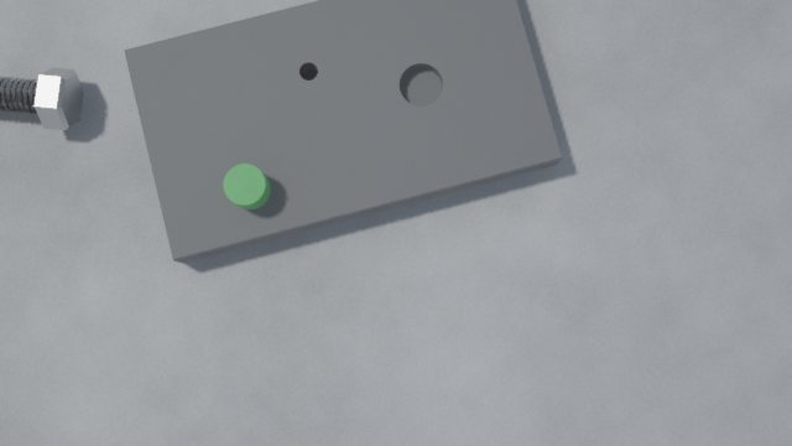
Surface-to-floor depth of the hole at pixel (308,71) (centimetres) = 0.8
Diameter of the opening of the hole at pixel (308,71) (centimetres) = 0.6
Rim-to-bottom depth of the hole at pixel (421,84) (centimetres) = 0.5
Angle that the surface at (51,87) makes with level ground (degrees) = 0
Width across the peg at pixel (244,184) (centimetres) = 1.4
